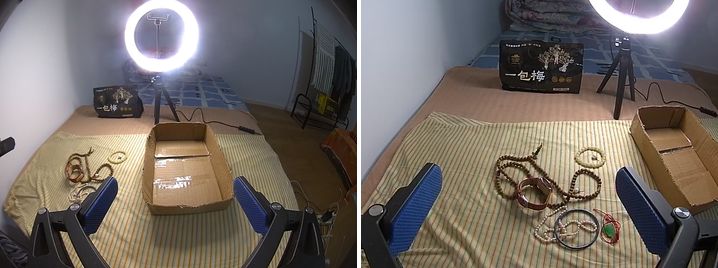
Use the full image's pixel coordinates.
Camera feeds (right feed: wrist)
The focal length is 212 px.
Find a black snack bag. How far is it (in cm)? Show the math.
Position in the image: (542, 66)
Opposite edges: (498, 64), (582, 68)
Apparent size = √((582 − 498)² + (68 − 64)²) = 84 px
True size ≈ 23.4 cm
Distance from the camera = focal length × true size ÷ apparent size = 212 × 23.4 ÷ 84 = 59.1 cm
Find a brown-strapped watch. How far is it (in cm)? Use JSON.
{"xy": [534, 192], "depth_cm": 33.7}
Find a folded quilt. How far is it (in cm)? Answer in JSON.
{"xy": [546, 6], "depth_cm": 113.1}
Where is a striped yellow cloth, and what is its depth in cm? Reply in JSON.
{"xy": [464, 246], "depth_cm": 25.1}
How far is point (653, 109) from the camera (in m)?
0.422
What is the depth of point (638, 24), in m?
0.412
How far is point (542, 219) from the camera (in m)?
0.294
